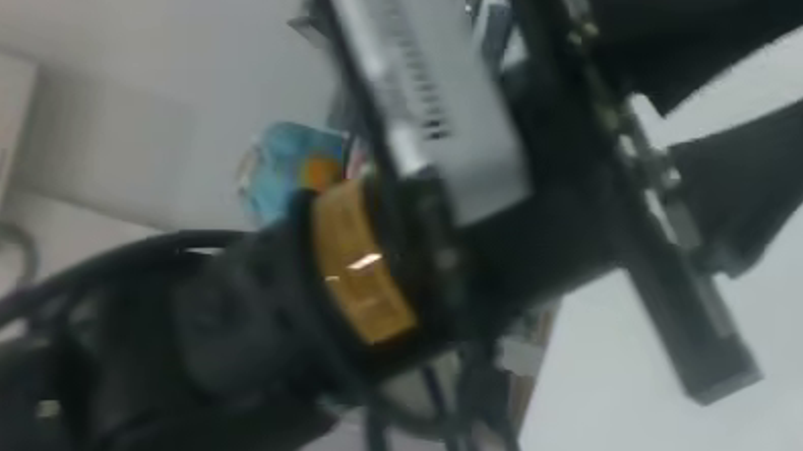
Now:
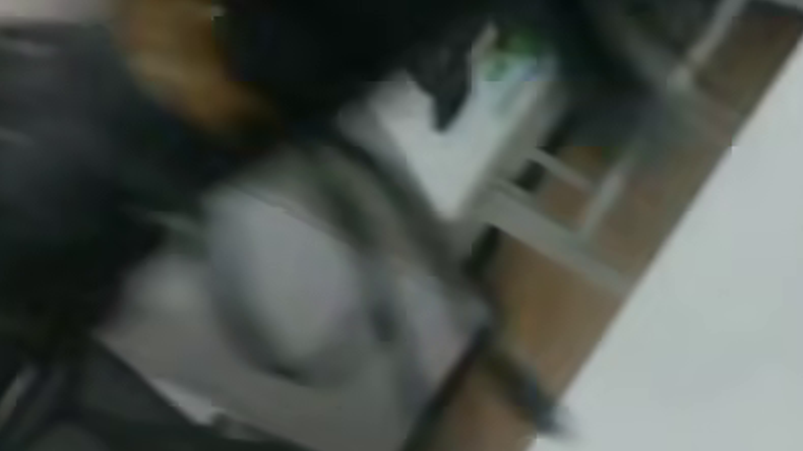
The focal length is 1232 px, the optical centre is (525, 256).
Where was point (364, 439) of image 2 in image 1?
out of view
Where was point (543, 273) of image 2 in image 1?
hidden
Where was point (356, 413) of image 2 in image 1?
out of view
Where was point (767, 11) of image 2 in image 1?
hidden
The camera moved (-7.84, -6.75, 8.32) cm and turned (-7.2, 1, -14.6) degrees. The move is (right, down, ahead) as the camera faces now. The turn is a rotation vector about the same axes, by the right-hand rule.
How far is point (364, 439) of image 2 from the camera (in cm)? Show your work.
Same point in image 1: out of view, so can't triangulate
Depth ≈ 326.8 cm
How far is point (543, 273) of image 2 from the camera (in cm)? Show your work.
Same point in image 1: hidden, so can't triangulate
Depth ≈ 315.9 cm
